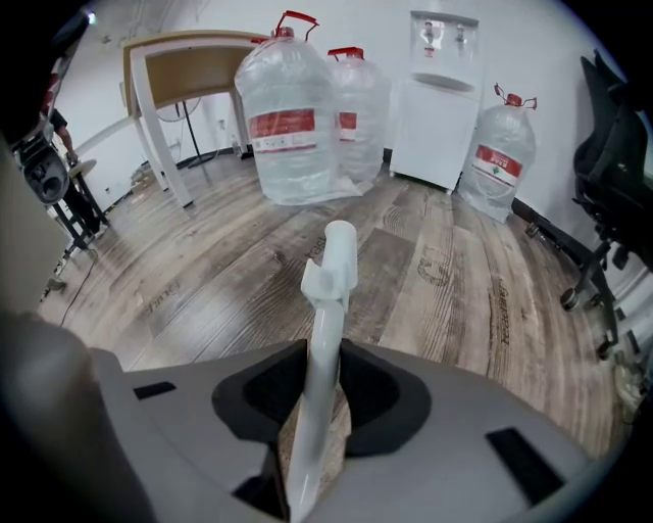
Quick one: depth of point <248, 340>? Somewhere near 0.190 meters.
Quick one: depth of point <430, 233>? Somewhere near 0.338 meters.
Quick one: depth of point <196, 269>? Somewhere near 0.276 meters.
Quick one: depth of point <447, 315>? Somewhere near 0.204 meters.
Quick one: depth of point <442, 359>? Somewhere near 0.163 meters.
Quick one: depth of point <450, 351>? Somewhere near 0.168 meters.
